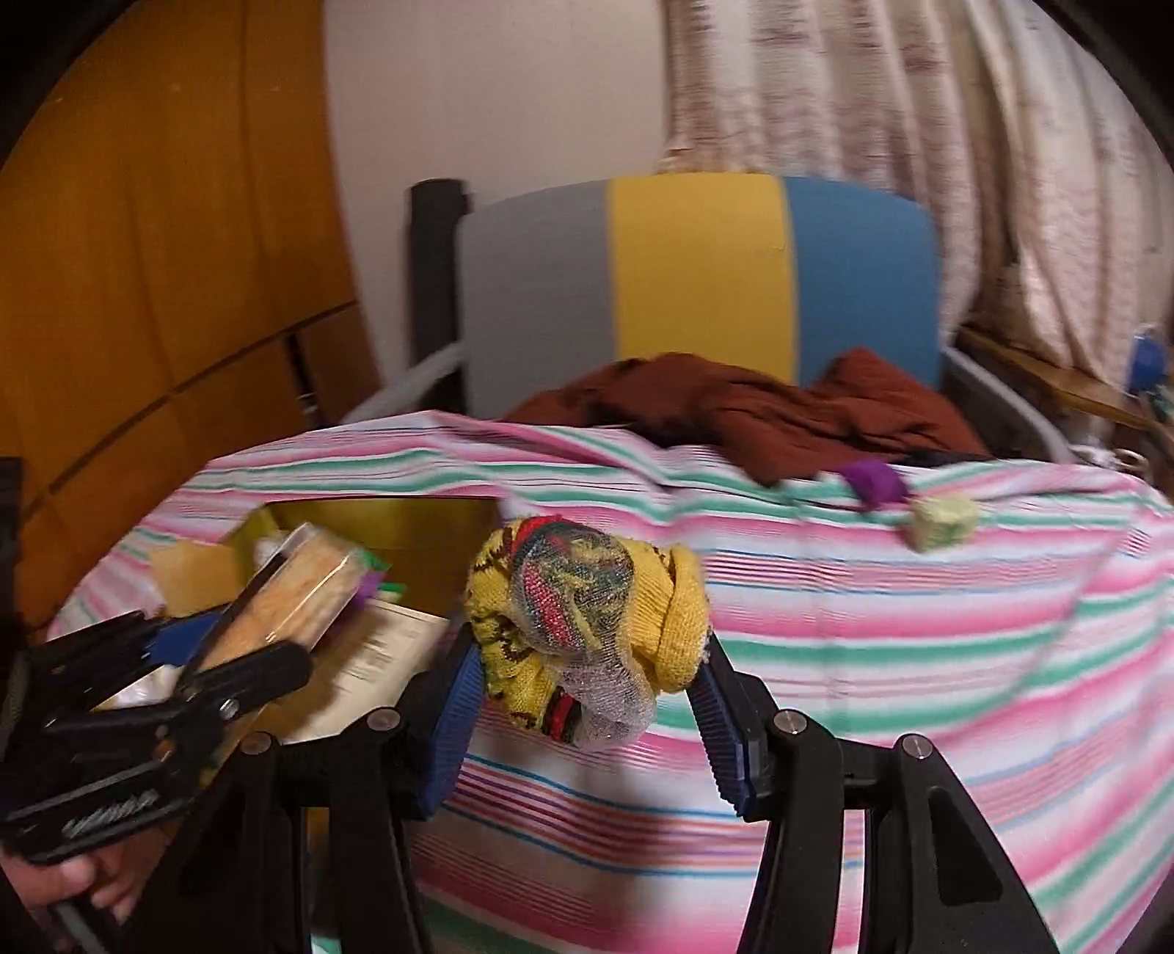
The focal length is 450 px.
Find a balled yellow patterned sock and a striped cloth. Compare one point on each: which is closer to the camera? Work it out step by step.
Balled yellow patterned sock: at (587, 616), depth: about 9.6 cm
Striped cloth: at (880, 624), depth: about 22.8 cm
Comparison: 9.6 < 22.8
Answer: balled yellow patterned sock
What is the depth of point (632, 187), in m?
0.786
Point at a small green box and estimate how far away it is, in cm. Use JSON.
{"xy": [942, 521], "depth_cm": 25.6}
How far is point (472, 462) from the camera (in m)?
0.438
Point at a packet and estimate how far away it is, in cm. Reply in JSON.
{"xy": [293, 595], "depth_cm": 13.8}
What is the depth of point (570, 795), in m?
0.176
